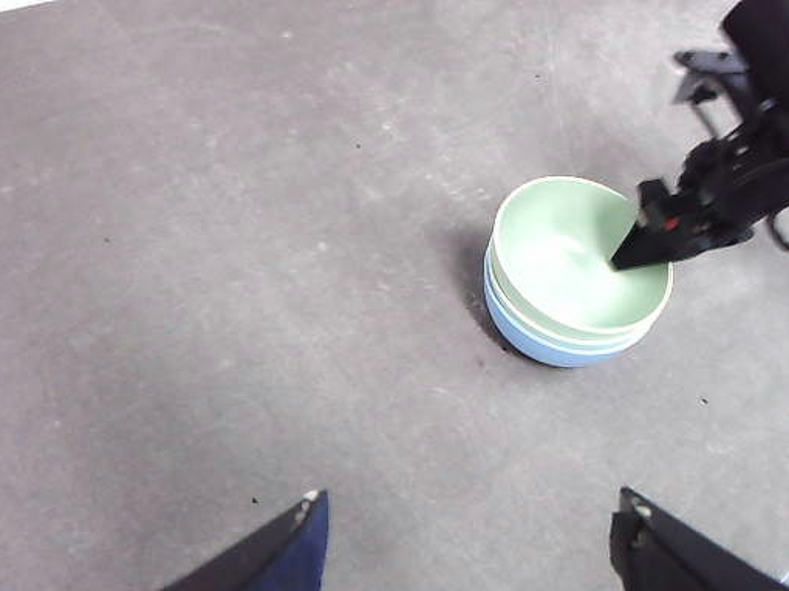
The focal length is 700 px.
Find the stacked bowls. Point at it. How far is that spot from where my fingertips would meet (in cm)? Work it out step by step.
Where the fingertips would meet: at (478, 541), depth ~ 12.3 cm
Stacked bowls: at (562, 262), depth ~ 59.1 cm
Forward = object depth - fingertip depth = 59.1 - 12.3 = 46.8 cm
Right of the fingertips ~ 7.5 cm
Down from the fingertips ~ -12.2 cm
Total distance = sqrt(forward**2 + right**2 + down**2) = sqrt(46.8**2 + 7.5**2 + (-12.2)**2) = 48.9 cm
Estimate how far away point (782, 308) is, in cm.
64.9
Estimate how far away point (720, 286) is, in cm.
64.6
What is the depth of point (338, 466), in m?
0.477
